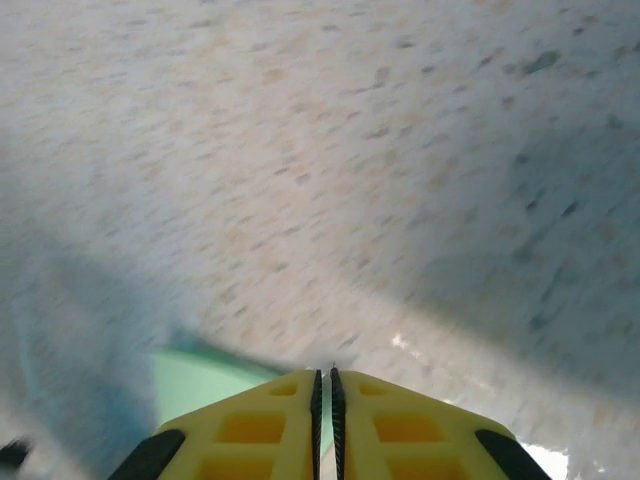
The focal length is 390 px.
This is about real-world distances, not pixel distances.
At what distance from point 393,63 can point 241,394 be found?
0.09m

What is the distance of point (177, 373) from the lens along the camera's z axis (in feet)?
0.56

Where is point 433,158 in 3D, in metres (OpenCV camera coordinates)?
(0.030, -0.023, 0.103)

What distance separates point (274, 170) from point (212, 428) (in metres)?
0.09

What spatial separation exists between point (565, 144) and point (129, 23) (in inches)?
6.42

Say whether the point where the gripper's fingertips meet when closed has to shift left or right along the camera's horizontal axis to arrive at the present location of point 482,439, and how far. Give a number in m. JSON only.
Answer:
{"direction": "right", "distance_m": 0.023}

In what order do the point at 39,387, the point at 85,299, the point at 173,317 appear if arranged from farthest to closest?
the point at 39,387 > the point at 85,299 > the point at 173,317

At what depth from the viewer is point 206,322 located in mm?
157

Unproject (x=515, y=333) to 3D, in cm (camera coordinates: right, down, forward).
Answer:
(4.9, 2.3, 9.9)

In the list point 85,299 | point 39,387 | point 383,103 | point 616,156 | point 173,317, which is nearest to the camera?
point 616,156

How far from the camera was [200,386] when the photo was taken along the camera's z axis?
16.2 centimetres

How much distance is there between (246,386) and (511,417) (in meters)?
0.09

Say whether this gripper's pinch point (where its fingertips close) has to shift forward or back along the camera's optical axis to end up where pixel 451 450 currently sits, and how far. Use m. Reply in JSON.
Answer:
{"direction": "back", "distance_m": 0.035}

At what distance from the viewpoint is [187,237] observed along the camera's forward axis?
156mm

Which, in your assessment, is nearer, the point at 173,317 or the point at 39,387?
the point at 173,317

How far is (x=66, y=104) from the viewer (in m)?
0.19

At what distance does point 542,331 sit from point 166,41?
158mm

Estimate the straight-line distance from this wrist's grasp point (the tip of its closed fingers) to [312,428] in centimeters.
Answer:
2.5

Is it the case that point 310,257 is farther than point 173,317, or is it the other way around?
point 173,317

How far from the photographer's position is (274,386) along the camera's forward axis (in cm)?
8.0

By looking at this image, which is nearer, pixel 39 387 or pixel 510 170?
pixel 510 170

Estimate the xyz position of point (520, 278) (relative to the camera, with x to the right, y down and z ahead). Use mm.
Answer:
(49, 9, 97)

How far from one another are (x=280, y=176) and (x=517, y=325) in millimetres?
82

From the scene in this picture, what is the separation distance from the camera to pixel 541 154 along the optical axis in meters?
0.09

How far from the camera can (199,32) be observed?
13.8 cm

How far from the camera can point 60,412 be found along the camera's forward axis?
0.23 m

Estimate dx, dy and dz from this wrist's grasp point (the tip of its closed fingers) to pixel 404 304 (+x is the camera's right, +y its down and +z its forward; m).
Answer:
(0.023, -0.017, 0.020)
